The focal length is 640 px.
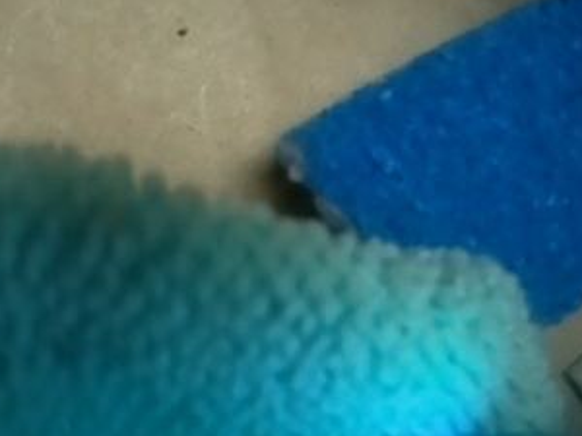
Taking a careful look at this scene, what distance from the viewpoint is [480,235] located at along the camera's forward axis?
0.211 feet

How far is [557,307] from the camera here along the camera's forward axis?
0.066 metres

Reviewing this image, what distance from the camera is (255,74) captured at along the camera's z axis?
0.235ft

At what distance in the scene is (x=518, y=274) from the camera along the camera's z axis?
65 mm

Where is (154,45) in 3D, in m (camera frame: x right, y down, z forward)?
(-0.014, -0.019, 0.069)

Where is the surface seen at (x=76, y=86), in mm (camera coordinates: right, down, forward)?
(-22, -14, 66)

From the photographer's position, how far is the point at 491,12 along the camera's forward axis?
0.259ft

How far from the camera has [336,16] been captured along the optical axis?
0.074m

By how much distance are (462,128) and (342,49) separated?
0.71 inches

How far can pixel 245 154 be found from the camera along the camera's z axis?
7.1 centimetres

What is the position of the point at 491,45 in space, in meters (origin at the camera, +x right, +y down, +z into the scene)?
(0.019, -0.016, 0.063)

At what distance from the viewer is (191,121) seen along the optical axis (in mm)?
70

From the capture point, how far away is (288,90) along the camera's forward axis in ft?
0.238

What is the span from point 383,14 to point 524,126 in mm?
22
